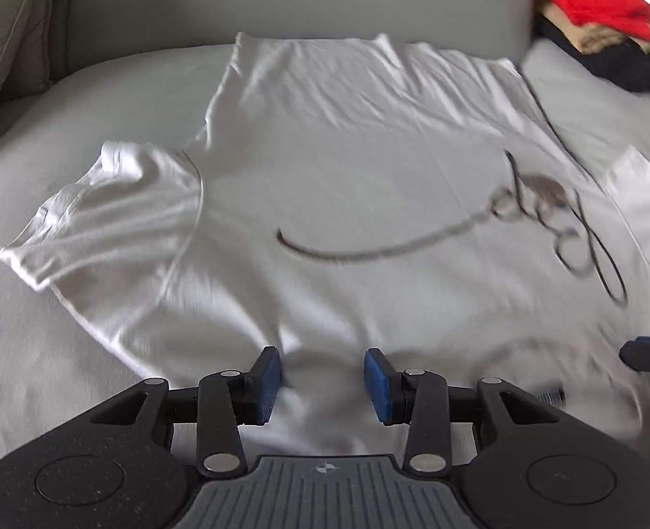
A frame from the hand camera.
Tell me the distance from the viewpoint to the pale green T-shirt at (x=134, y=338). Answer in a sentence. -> I'd need a view that shows the pale green T-shirt, and this one doesn't.
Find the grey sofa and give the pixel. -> (x=88, y=99)
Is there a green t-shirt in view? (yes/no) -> no
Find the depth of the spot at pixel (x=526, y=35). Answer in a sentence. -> I'd estimate 451 mm.
